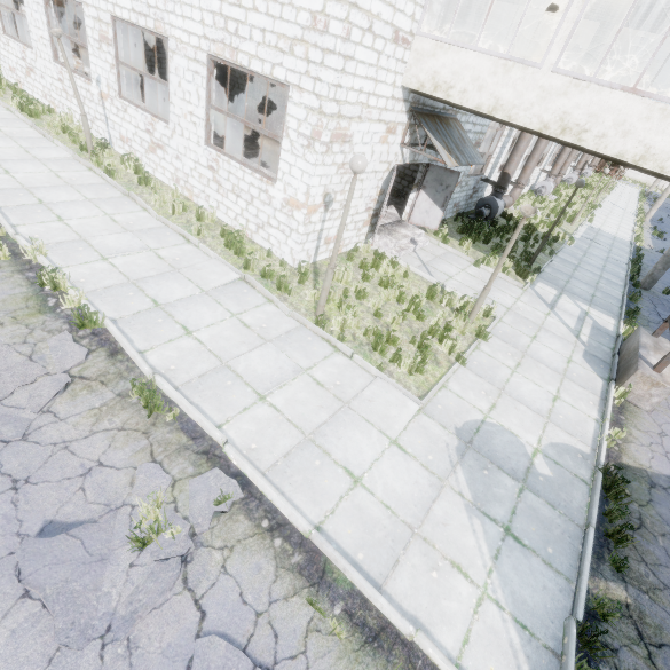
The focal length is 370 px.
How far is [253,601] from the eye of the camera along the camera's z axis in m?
3.97

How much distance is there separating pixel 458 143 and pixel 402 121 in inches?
87.5

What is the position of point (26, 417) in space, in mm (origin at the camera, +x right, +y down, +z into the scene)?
(-4012, 1072, 4953)

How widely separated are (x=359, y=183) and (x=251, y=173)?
2830 mm

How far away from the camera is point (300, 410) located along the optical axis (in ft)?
20.0

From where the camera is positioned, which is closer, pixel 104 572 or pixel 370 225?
pixel 104 572

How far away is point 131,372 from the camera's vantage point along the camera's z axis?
232 inches

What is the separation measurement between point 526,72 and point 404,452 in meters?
7.87

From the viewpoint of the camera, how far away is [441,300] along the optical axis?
1001 cm

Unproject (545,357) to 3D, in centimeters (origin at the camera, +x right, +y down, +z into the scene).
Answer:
(541, 58, 922)

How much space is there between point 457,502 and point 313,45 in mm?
8667

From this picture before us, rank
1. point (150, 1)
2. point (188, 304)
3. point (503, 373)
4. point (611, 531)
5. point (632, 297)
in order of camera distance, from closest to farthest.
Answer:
1. point (611, 531)
2. point (188, 304)
3. point (503, 373)
4. point (150, 1)
5. point (632, 297)

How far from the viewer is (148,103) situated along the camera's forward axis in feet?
58.5

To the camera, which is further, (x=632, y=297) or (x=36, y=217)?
(x=632, y=297)

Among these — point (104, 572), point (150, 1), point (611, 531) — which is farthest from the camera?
point (150, 1)

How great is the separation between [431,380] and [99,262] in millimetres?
7380

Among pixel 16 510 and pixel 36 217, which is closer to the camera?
pixel 16 510

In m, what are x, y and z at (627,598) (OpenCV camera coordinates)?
(3.95, 3.55, 4.90)

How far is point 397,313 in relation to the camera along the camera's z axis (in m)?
9.18

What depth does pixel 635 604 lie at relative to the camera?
4.86 metres

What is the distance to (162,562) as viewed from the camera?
4047mm

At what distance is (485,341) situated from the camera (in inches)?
359

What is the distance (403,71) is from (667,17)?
19.9 ft
